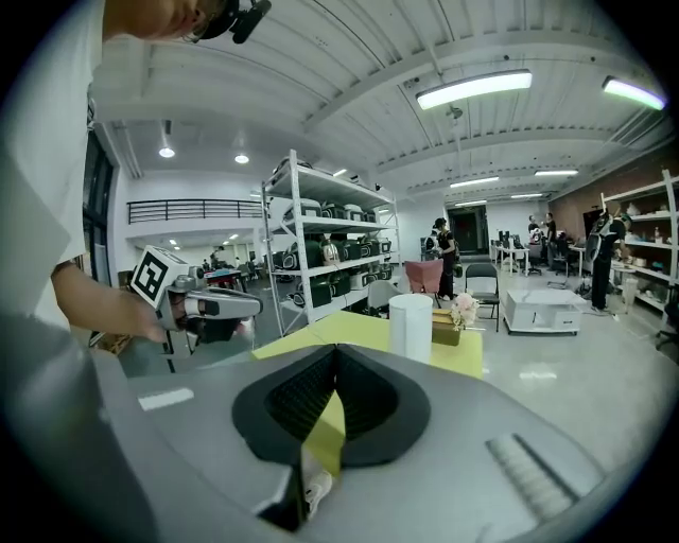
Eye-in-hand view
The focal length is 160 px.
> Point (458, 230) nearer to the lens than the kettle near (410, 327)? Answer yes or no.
No
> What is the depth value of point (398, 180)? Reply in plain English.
Point (398, 180) appears at a camera distance of 13.1 feet.
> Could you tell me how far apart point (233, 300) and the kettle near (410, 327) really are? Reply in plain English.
The kettle near (410, 327) lies at a distance from point (233, 300) of about 1.4 feet.
